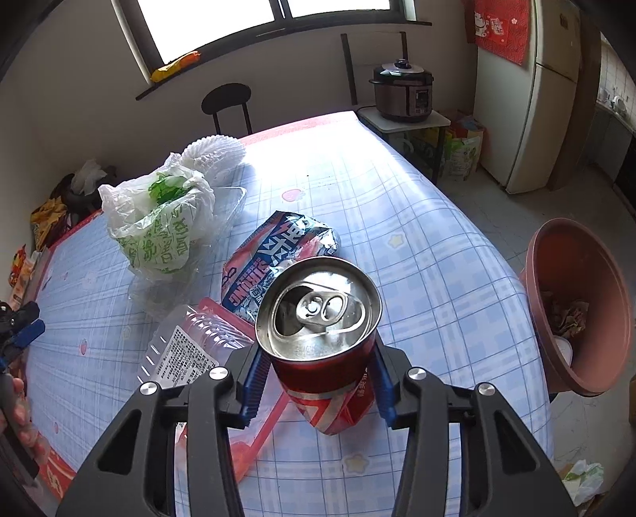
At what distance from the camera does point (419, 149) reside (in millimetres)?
1283

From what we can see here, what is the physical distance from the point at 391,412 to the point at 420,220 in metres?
0.184

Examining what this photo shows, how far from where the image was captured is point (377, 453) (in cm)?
13.3

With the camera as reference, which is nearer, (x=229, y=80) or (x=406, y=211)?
(x=406, y=211)

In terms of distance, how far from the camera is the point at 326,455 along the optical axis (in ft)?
0.459

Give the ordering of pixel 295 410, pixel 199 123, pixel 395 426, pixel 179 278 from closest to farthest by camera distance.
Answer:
pixel 395 426, pixel 295 410, pixel 179 278, pixel 199 123

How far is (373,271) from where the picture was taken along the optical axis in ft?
0.706

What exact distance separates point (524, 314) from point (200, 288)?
0.302 metres

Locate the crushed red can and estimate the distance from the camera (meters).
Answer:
(322,329), 0.091 meters

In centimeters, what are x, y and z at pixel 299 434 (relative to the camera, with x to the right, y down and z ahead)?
(-1.3, 12.9, 15.3)

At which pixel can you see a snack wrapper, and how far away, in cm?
(277, 257), 22.2 cm

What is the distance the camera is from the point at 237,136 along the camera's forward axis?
1.140m

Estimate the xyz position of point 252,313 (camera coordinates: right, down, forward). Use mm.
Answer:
(-54, 41, 199)

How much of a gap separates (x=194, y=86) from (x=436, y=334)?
1327mm

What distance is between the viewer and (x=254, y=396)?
79 mm

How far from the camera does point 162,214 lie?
21.5 cm

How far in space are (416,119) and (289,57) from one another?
0.675 meters

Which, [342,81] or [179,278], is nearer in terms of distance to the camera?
[179,278]

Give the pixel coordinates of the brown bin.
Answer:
[576,302]

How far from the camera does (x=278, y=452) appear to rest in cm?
14.7
